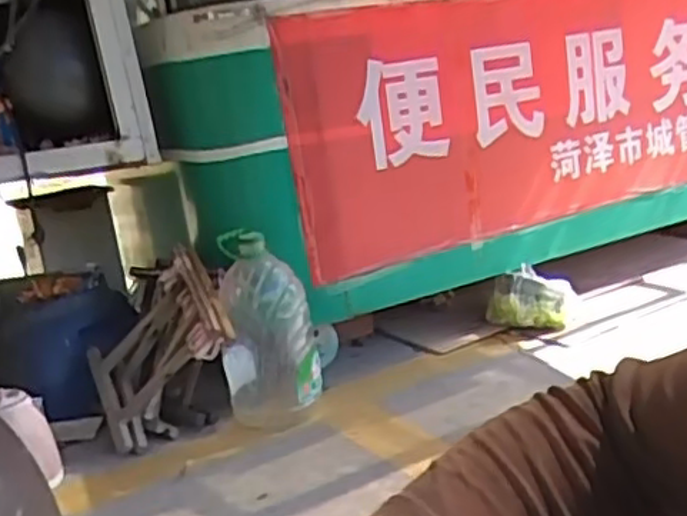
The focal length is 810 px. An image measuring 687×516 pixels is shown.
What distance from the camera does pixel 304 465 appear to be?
1.63 m

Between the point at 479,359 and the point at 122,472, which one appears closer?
the point at 122,472

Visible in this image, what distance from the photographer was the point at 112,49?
163.7cm

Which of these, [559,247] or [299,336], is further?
[559,247]

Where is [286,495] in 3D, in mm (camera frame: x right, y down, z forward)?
(-107, 447, 1526)

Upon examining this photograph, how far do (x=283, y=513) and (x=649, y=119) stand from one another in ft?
5.84

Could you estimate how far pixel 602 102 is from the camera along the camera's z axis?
2474 mm

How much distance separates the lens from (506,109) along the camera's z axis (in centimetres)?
230.9

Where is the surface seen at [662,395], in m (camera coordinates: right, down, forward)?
(0.145, 0.063, 0.361)

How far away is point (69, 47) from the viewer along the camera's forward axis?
1.66m

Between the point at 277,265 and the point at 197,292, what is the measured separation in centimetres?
18.6

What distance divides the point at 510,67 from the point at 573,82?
0.24m

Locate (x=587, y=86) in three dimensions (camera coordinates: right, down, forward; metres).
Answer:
(0.754, -0.529, 2.451)

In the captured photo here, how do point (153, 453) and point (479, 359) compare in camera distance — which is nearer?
point (153, 453)

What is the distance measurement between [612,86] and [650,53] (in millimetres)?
188

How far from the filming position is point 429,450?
165.8cm

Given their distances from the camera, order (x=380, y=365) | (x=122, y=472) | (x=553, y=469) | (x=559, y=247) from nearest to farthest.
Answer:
(x=553, y=469), (x=122, y=472), (x=380, y=365), (x=559, y=247)

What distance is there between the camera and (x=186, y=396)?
6.404ft

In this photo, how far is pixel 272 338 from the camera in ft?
6.19

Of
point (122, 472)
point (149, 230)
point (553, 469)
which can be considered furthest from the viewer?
point (149, 230)

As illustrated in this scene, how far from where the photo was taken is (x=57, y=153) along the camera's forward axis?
5.567 feet

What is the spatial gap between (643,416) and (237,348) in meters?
1.56

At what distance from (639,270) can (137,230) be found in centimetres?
164.7
